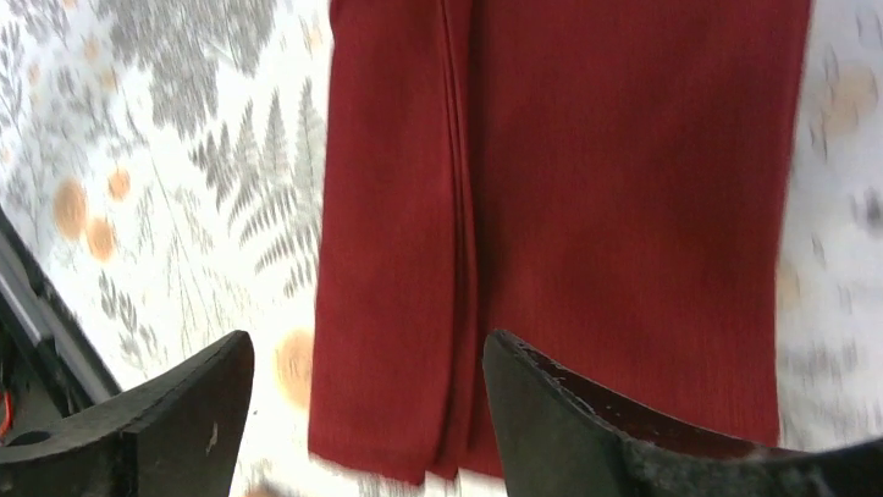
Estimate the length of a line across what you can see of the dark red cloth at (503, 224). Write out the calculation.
Actual span ≈ 15.9 cm
Endpoints: (324, 215), (778, 238)
Span in pixels = √((778 − 324)² + (238 − 215)²) = 455 px
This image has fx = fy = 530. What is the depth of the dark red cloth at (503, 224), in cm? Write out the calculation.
Depth = focal length × actual span / span in pixels = 530 × 15.9 / 455 = 18.5 cm
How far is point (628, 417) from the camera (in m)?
0.085
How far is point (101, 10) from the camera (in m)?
0.331
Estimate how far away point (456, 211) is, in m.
0.203
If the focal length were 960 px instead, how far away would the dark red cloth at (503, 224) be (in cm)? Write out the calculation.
Depth = focal length × actual span / span in pixels = 960 × 15.9 / 455 = 33.5 cm
